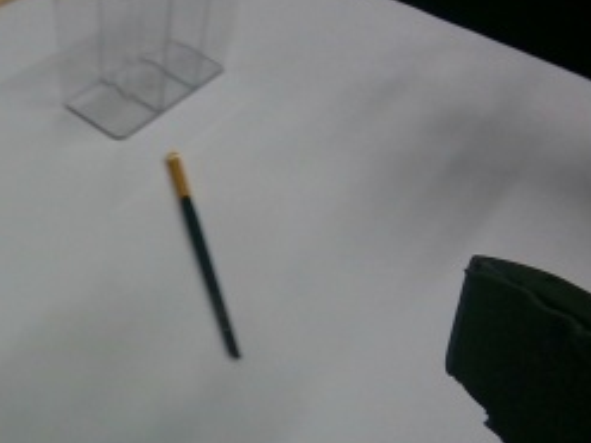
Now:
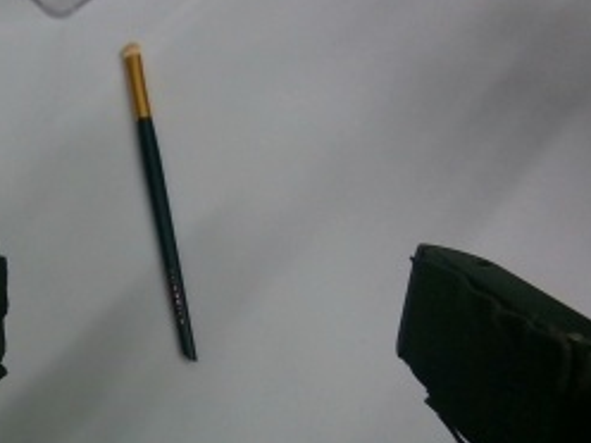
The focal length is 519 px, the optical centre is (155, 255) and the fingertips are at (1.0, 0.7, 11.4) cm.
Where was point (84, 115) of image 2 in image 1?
[136, 204]
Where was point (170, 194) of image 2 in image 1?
[209, 246]
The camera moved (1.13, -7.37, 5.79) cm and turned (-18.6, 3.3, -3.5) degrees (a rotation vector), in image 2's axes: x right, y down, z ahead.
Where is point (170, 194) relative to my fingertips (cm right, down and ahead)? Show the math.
In image 1: (209, 246)
Lens distortion: small
Without the rotation = (209, 246) rotated by (18.6, -3.3, 3.5) degrees = (187, 73)
Disparity in y = 73 - 194 = -121 px
Pixels from centre = 73 - 255 = -182 px
Depth = (focal length × move down - pixels from centre × move ahead) / disparity = (519 × (-7.37) - (-182) × 5.79) / (-121) = (-3825.03 - (-1053.78)) / (-121) = -2771.25 / (-121) = 22.9 cm
Right of the camera = (x - centre x) × depth / focal length = (170 - 155) × 22.9 / 519 = 0.7 cm
Down from the camera = (y - centre y) × depth / focal length = (194 - 255) × 22.9 / 519 = -2.7 cm
From the fingertips = (right, down, depth) - fingertips = (0.7, -2.7, 22.9) - (1.0, 0.7, 11.4) = (-0.3, -3.4, 11.5) cm
Would closing now pinch that exact spot? no
